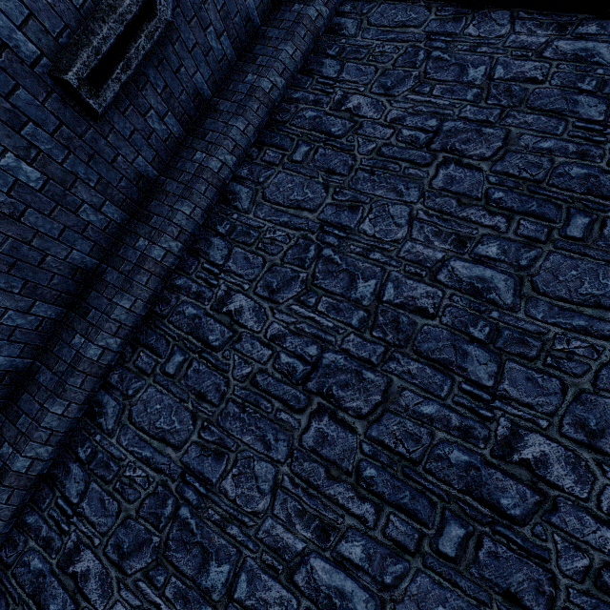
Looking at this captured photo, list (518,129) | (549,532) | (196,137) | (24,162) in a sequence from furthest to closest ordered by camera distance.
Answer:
(196,137) > (518,129) > (24,162) > (549,532)

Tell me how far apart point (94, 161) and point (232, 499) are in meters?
4.21

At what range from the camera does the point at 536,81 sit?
3.96 meters

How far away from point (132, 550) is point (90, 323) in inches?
106

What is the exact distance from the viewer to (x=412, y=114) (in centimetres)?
422

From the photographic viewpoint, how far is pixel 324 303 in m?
3.72

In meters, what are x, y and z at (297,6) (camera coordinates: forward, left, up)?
(4.88, 0.11, 4.78)

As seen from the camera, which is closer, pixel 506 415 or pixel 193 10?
pixel 506 415

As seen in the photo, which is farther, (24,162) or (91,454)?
(91,454)

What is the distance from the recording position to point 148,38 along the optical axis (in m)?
3.51

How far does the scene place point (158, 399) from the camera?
3828mm

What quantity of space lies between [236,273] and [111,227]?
1.82m

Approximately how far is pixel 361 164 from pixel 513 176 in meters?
1.84

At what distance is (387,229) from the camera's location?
382 cm

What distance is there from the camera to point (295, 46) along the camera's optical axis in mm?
4746

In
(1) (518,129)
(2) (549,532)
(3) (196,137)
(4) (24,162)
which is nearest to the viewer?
(2) (549,532)

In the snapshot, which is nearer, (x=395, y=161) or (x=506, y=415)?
(x=506, y=415)

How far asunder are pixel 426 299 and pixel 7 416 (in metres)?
5.35

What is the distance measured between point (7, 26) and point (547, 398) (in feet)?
19.4

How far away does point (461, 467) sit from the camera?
2.94 meters

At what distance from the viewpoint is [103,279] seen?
13.6 ft

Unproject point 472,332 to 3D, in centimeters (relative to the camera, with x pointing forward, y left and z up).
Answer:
(327, -179, -29)

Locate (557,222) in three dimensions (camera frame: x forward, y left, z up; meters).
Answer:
(3.40, -2.81, 0.92)
